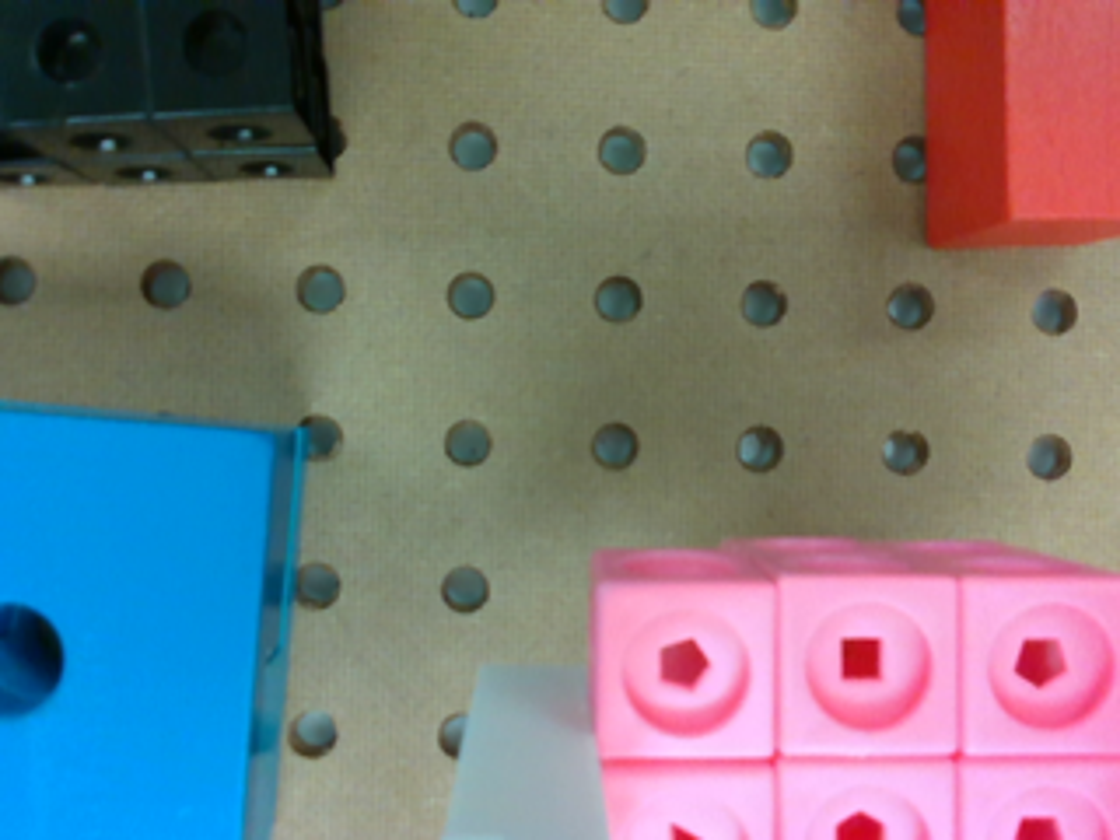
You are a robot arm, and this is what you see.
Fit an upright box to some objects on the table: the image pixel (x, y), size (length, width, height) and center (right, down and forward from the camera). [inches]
1. black cube block: [124, 169]; [0.7, 0.1, 0.7]; [-2.6, -1.5, 6.8] in
2. black cube block: [246, 162]; [0.7, 0.1, 0.7]; [-1.8, -1.6, 6.8] in

